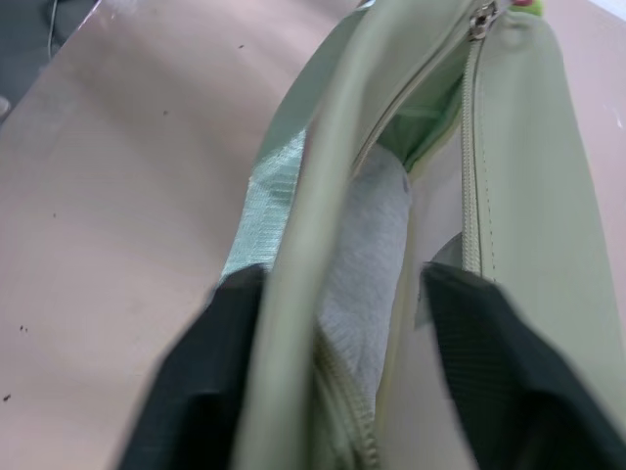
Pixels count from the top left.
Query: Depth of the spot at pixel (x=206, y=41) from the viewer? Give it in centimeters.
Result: 29.7 cm
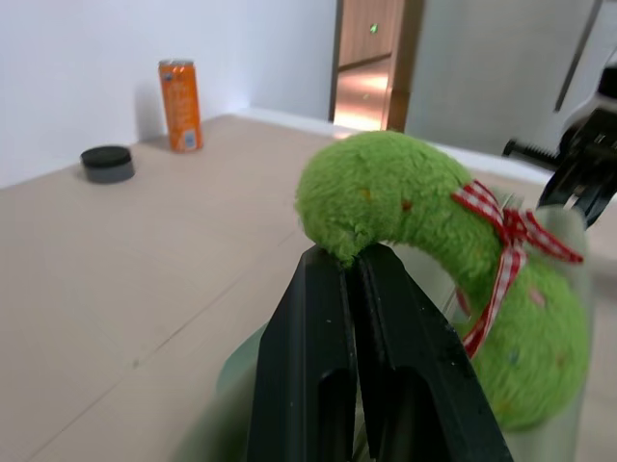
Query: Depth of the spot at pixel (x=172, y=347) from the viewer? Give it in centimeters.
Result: 28.9 cm
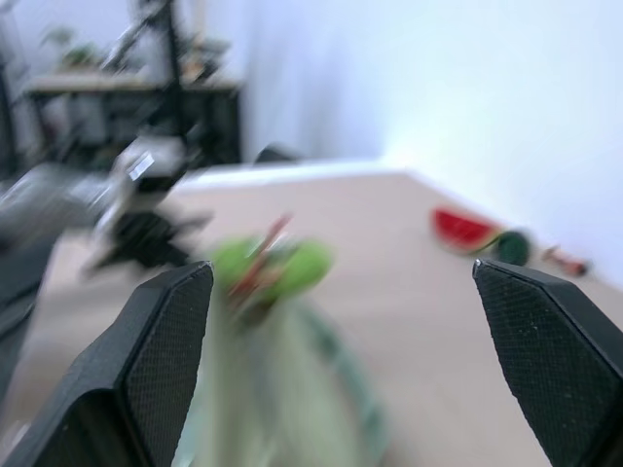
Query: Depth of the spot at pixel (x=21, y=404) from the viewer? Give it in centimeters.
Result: 33.7 cm
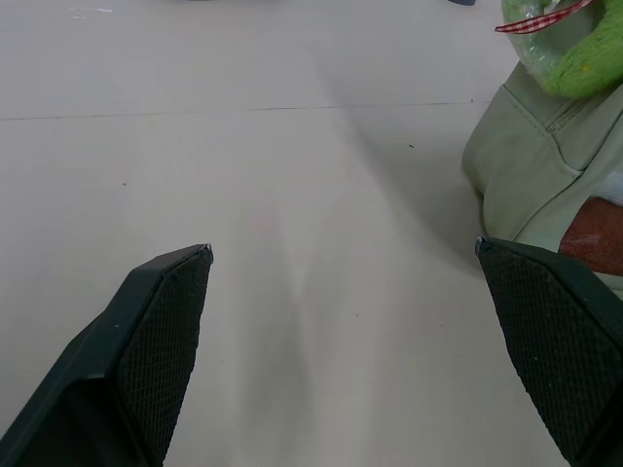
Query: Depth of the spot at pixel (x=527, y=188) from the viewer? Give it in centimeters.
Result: 20.0 cm
